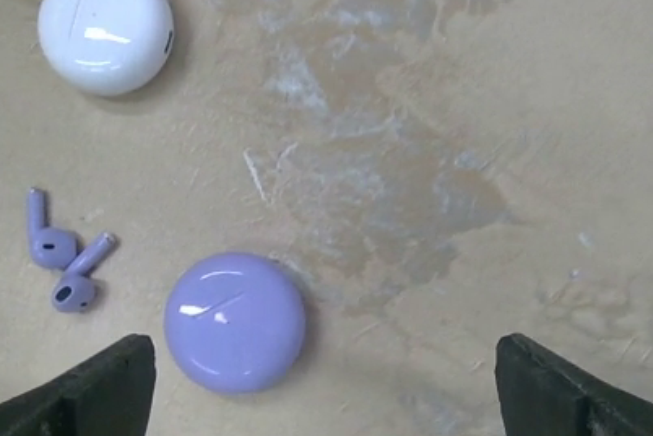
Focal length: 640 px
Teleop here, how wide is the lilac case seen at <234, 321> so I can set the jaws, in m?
Around 0.049m across.
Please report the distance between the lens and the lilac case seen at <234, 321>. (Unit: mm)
It's roughly 219mm from the lens.
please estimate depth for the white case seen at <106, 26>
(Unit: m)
Around 0.227m.
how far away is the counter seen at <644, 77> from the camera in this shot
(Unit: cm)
Approximately 23.5cm.
